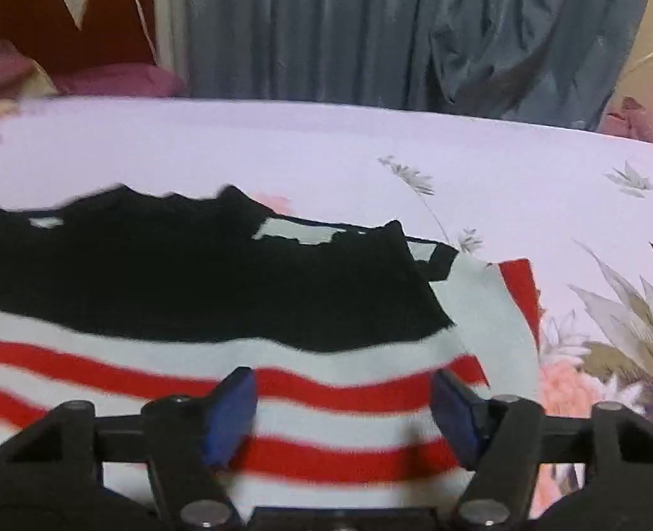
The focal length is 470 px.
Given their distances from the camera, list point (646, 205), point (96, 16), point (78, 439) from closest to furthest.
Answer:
point (78, 439) → point (646, 205) → point (96, 16)

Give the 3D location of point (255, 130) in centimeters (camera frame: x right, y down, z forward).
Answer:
(-6.8, -12.7, 43.0)

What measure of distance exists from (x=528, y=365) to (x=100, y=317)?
8.60 inches

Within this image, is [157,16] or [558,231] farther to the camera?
[157,16]

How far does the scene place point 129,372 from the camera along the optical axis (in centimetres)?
20.3

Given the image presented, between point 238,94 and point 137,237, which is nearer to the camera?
point 137,237

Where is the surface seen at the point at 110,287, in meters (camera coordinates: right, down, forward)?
(-0.125, 0.012, 0.254)

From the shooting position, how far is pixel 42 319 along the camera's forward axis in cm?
22.5

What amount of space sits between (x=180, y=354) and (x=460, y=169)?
274 mm

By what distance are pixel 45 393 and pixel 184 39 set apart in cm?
153.7

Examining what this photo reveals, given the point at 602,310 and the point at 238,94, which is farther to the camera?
the point at 238,94

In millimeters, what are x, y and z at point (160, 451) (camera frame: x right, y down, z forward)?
(-30, 33, 75)

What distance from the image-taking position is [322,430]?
18.6cm

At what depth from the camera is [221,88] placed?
1.49 m

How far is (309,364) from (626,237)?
26.8 cm

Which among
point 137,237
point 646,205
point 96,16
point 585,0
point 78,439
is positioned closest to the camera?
point 78,439

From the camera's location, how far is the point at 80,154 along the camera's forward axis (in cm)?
39.7

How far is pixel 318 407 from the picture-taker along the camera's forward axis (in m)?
0.20

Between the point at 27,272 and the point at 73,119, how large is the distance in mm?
284

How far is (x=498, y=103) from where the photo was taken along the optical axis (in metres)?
1.30

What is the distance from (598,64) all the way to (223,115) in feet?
3.99

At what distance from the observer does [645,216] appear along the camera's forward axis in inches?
13.15

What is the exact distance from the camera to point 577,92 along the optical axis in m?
1.20
